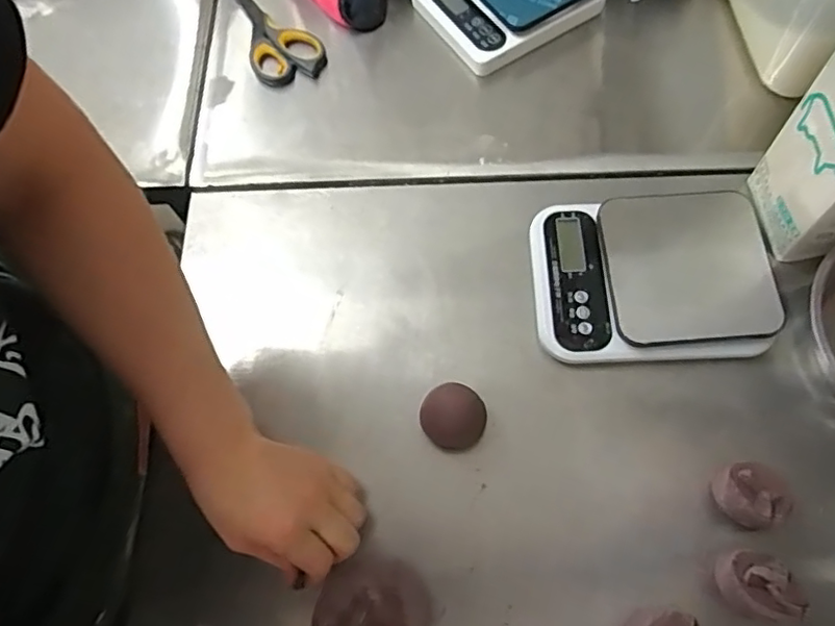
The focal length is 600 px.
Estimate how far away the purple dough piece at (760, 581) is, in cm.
42.0
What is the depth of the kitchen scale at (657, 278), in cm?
51.2
